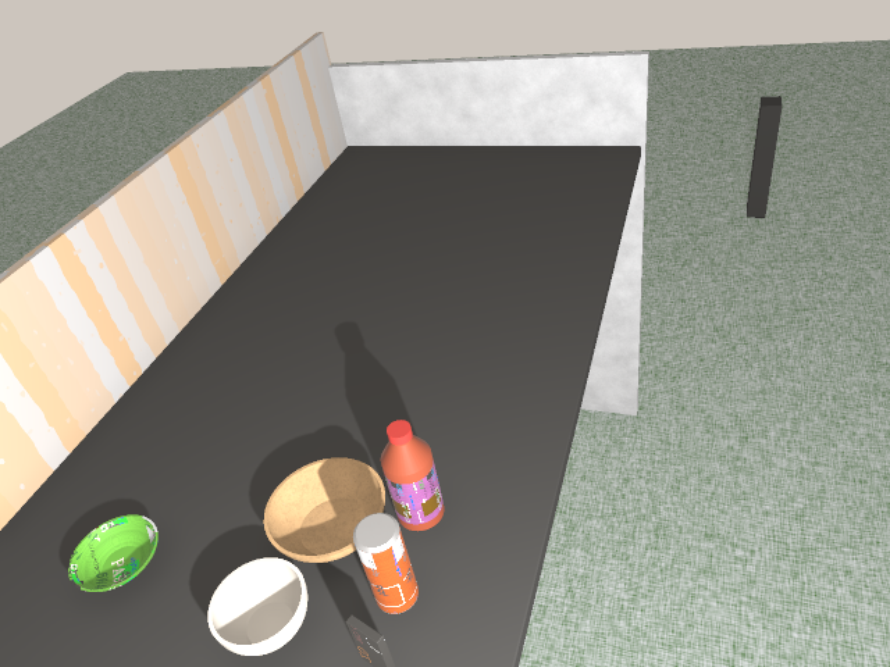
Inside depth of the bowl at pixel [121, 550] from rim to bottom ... 2.6 cm
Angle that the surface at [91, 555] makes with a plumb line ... 52 deg
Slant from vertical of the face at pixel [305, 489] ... 36 deg
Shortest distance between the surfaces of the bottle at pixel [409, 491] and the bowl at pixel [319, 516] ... 0.7 cm
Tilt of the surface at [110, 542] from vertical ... 56 deg
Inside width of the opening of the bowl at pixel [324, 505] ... 15.3 cm
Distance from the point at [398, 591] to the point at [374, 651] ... 7.6 cm
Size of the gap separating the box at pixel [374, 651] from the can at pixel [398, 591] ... 4.9 cm
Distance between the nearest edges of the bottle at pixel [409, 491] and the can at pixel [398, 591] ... 6.8 cm
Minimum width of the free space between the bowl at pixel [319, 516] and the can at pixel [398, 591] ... 3.7 cm
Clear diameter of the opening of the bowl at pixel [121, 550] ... 11.3 cm
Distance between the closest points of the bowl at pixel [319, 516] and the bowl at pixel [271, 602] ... 1.0 cm
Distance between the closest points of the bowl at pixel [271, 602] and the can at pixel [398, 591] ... 7.4 cm
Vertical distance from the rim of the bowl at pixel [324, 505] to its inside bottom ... 4.6 cm
